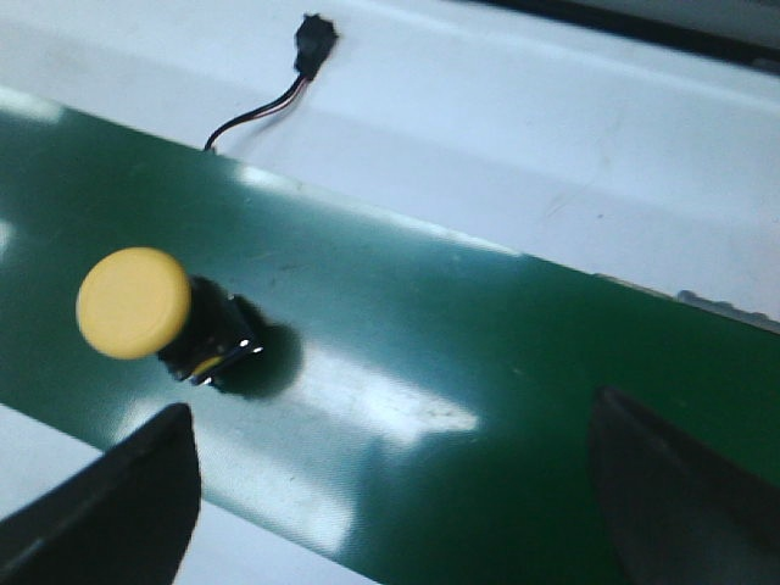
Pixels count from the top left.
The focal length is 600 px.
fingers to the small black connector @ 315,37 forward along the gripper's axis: 12 in
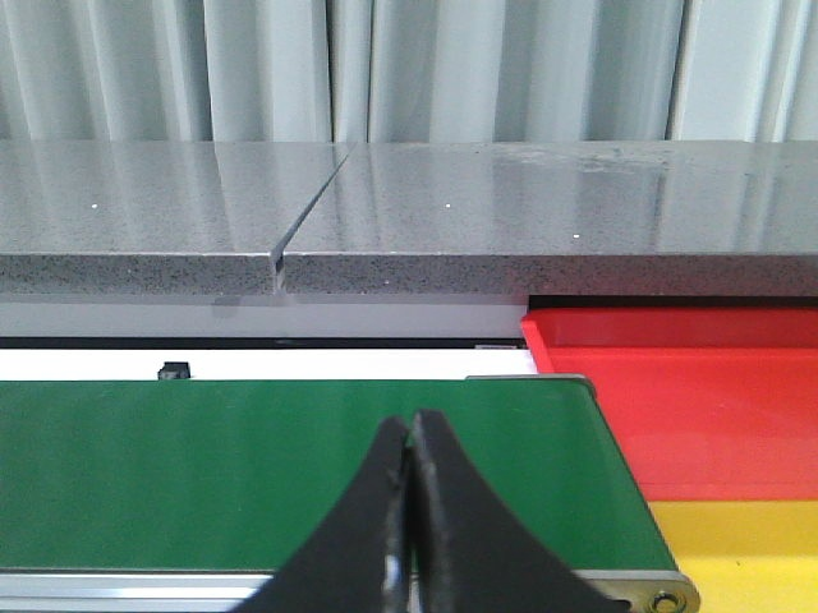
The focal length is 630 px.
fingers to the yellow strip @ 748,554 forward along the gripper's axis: 7 in
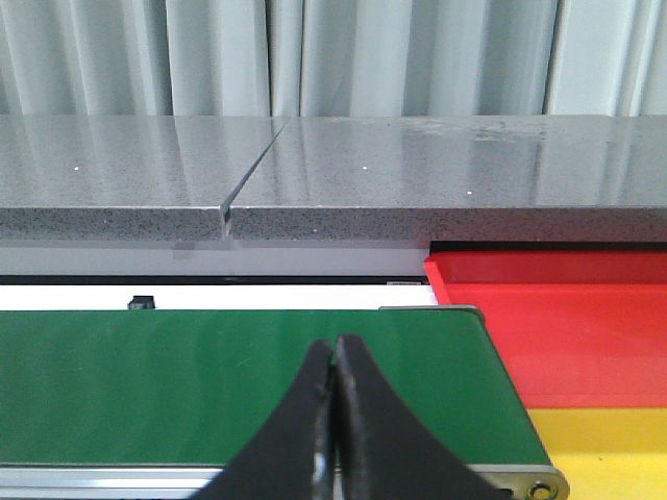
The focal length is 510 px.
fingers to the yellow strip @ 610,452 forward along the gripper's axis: 7 in
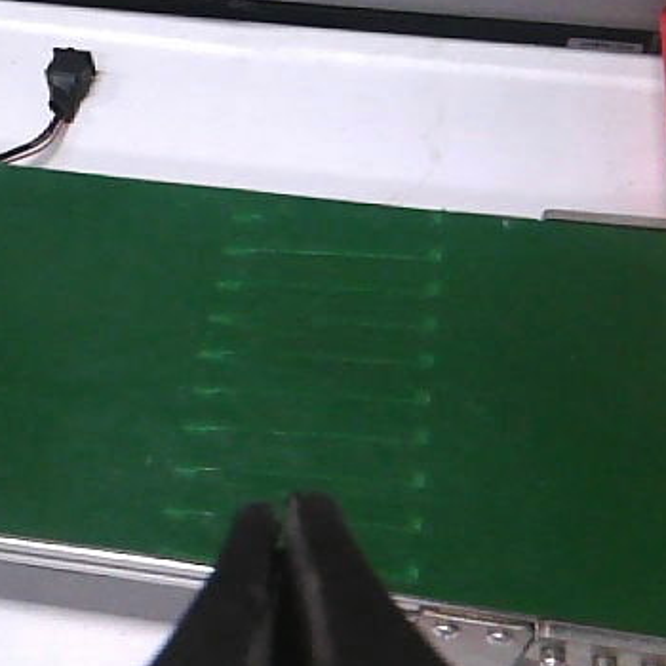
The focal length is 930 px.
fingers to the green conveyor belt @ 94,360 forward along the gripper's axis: 8 in
